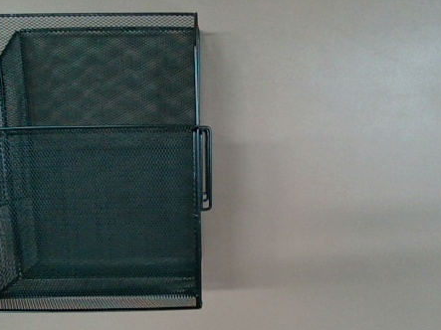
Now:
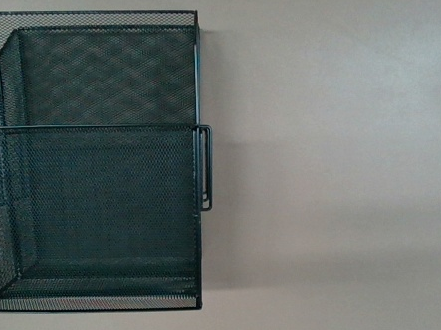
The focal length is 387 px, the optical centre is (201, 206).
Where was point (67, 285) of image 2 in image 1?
[68, 285]
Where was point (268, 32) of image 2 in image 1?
[267, 34]
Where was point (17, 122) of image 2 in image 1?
[18, 123]
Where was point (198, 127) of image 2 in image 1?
[198, 128]
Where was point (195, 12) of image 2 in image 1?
[195, 14]
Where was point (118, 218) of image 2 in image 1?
[119, 218]
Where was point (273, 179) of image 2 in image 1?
[272, 179]
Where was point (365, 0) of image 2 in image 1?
[364, 2]
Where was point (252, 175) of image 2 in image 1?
[251, 175]
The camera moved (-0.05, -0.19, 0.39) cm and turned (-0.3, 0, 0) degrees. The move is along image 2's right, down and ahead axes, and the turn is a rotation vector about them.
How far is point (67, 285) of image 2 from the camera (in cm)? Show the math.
Match in image 1: (68, 285)
Lens distortion: small
With the camera's turn undone = (68, 285) rotated by (0.3, 0, 0) degrees = (68, 283)
Disparity in y = 283 − 285 = -2 px, too small to triangulate
Depth ≈ 45.0 cm
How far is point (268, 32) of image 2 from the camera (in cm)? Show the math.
Match in image 1: (267, 34)
Lens distortion: small
With the camera's turn undone = (267, 34) rotated by (0.3, 0, 0) degrees = (267, 32)
Disparity in x = 267 − 268 = -1 px, too small to triangulate
Depth ≈ 51.3 cm
